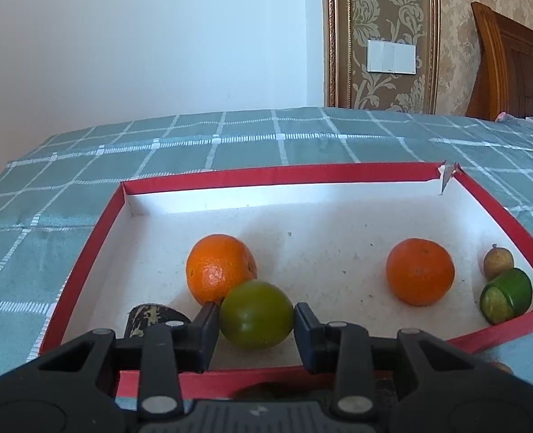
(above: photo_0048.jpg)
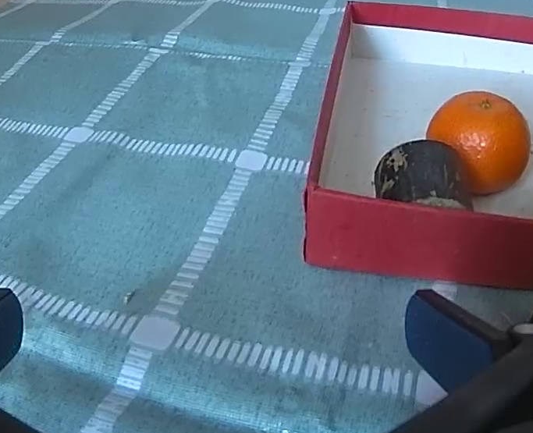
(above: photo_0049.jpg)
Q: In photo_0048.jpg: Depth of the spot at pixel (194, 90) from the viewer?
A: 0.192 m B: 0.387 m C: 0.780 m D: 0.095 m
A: C
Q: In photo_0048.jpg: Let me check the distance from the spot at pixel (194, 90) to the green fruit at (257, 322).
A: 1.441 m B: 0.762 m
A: B
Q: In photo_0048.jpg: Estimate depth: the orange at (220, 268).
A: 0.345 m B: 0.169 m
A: B
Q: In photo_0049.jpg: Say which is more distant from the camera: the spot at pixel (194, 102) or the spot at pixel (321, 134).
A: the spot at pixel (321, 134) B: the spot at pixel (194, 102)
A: B
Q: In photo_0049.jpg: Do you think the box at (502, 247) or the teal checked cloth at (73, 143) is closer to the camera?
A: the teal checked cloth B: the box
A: B
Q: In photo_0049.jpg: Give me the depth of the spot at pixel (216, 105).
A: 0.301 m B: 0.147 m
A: A
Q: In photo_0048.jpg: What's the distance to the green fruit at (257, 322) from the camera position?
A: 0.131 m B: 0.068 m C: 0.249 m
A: A
